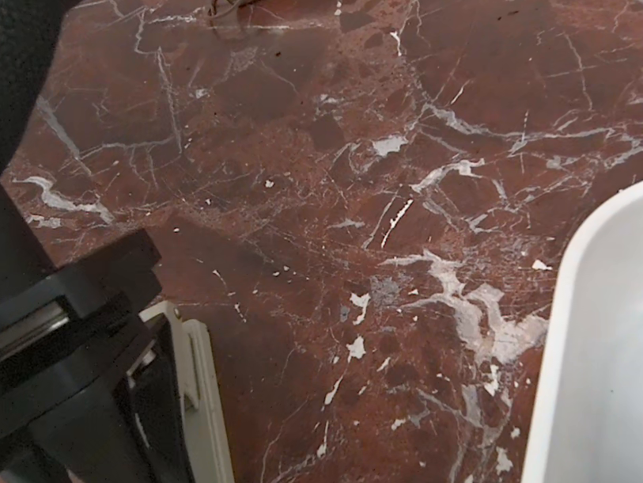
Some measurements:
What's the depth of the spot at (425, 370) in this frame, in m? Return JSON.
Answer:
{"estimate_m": 0.237}
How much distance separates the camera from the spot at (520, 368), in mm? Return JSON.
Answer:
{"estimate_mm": 221}
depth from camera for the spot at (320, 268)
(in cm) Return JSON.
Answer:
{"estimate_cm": 29.0}
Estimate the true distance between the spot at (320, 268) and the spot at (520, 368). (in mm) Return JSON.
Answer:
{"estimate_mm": 116}
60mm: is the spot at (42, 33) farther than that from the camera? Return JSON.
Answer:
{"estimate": true}
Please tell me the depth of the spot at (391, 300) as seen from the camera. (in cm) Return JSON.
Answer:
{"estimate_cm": 26.3}
